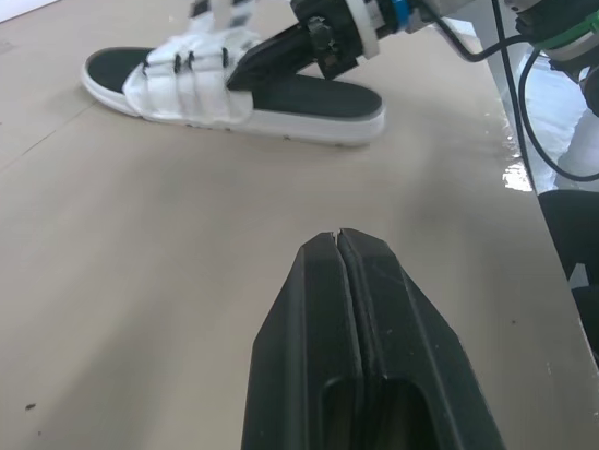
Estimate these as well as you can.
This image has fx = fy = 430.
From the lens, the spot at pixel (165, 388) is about 19.6 centimeters away.
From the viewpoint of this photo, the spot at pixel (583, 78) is 34.2 centimeters away.
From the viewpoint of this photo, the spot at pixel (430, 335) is 6.2 centimeters away.
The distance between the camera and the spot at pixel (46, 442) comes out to 17.4 centimeters.
